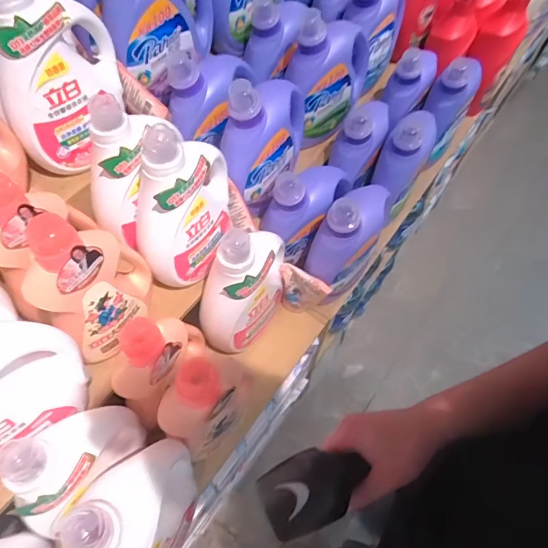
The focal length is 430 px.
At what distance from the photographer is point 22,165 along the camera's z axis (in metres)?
0.687

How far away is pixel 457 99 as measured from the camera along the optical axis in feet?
3.609

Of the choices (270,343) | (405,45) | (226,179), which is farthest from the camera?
(405,45)

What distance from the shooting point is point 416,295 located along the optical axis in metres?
2.153

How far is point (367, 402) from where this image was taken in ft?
5.584

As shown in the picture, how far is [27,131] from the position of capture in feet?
2.187

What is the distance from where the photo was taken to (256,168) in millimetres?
803

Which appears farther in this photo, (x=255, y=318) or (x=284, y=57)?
(x=284, y=57)

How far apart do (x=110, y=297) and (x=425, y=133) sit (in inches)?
28.63

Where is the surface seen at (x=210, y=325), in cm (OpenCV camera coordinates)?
(-12.5, 10.1, 82.1)

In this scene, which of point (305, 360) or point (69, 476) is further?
point (305, 360)

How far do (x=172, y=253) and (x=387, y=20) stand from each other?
2.717 ft

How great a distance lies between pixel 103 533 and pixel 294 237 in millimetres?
597

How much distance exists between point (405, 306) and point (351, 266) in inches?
53.96

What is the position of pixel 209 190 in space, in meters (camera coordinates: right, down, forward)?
(-0.121, -0.156, 0.787)

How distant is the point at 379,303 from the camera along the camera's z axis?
82.71 inches

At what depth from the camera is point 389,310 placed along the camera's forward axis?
213.3cm

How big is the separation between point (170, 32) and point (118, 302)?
0.509 m

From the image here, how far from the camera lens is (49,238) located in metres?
0.507

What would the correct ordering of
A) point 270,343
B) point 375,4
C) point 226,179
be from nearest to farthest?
point 226,179, point 270,343, point 375,4

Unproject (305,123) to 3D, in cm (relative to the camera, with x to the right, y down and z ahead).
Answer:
(7.0, -34.3, 98.4)

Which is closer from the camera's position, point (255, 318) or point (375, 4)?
point (255, 318)

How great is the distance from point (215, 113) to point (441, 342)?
181.8 centimetres
